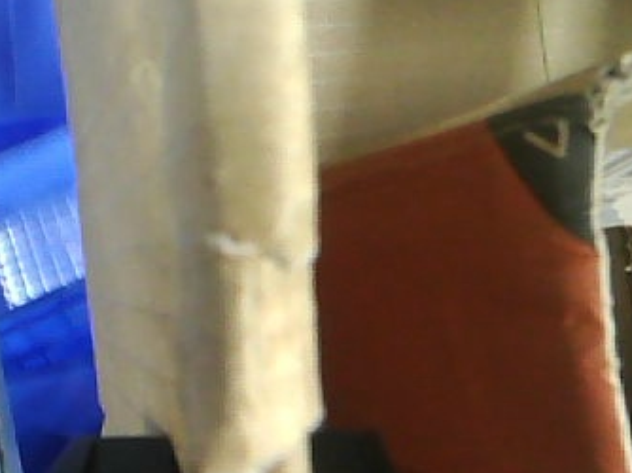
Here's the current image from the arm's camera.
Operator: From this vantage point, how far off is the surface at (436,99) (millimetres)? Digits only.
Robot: 309
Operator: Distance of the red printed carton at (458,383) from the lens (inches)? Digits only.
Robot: 7.6
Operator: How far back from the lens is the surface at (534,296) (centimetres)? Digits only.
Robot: 15.8
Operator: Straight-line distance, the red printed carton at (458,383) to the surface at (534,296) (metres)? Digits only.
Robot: 0.040
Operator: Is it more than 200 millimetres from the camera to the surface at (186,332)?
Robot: no
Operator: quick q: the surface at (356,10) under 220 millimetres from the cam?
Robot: no
